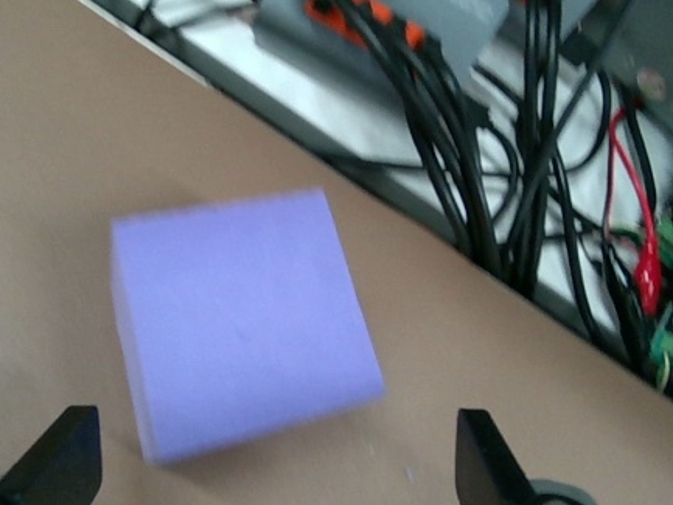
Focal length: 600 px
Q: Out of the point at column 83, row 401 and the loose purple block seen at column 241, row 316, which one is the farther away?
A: the point at column 83, row 401
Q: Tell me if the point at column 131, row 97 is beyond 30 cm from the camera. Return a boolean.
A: false
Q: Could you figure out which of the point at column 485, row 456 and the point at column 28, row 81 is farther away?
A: the point at column 28, row 81
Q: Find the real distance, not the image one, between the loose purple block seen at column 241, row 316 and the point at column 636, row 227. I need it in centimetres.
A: 21.6 cm
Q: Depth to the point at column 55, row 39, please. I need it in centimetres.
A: 22.6 cm
